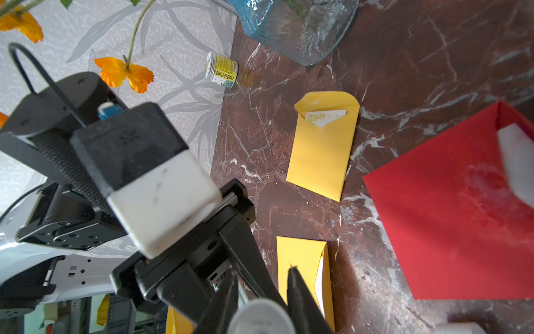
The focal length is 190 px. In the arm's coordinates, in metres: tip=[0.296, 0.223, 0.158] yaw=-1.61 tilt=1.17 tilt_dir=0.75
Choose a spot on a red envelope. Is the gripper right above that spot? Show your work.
Red envelope: pixel (459, 224)
Going straight down, the gripper lands at: (405, 251)
Error right in the image ≈ 0.039 m
Error up in the image ≈ 0.023 m
Image right, in the arm's axes = (cos(yaw), sin(yaw)) = (cos(-1.61), sin(-1.61)) = (-0.039, -0.999)
Image up, in the arm's axes = (-sin(yaw), cos(yaw)) = (0.999, -0.039)
Move = error right · image right + error up · image up = 0.039 · (-0.039, -0.999) + 0.023 · (0.999, -0.039) = (0.021, -0.040) m
Goal = tip + move = (0.296, 0.223) + (0.021, -0.040) = (0.317, 0.183) m
Distance to move = √(0.021² + (-0.040)²) = 0.045 m
Lined up (within 0.02 m)? 0.045 ≥ 0.02, so no
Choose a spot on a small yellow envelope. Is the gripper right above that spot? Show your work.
Small yellow envelope: pixel (321, 145)
Going straight down, the gripper lands at: (405, 251)
Error right in the image ≈ -0.083 m
Error up in the image ≈ 0.120 m
Image right, in the arm's axes = (cos(yaw), sin(yaw)) = (cos(-1.61), sin(-1.61)) = (-0.039, -0.999)
Image up, in the arm's axes = (-sin(yaw), cos(yaw)) = (0.999, -0.039)
Move = error right · image right + error up · image up = -0.083 · (-0.039, -0.999) + 0.120 · (0.999, -0.039) = (0.123, 0.078) m
Goal = tip + move = (0.296, 0.223) + (0.123, 0.078) = (0.419, 0.301) m
Distance to move = √(0.123² + 0.078²) = 0.146 m
Lined up (within 0.02 m)? 0.146 ≥ 0.02, so no
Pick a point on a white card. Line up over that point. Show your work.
White card: pixel (321, 117)
Going straight down, the gripper lands at: (405, 251)
Error right in the image ≈ -0.076 m
Error up in the image ≈ 0.157 m
Image right, in the arm's axes = (cos(yaw), sin(yaw)) = (cos(-1.61), sin(-1.61)) = (-0.039, -0.999)
Image up, in the arm's axes = (-sin(yaw), cos(yaw)) = (0.999, -0.039)
Move = error right · image right + error up · image up = -0.076 · (-0.039, -0.999) + 0.157 · (0.999, -0.039) = (0.160, 0.070) m
Goal = tip + move = (0.296, 0.223) + (0.160, 0.070) = (0.456, 0.293) m
Distance to move = √(0.160² + 0.070²) = 0.175 m
Already lined up (within 0.02 m)? 0.175 ≥ 0.02, so no
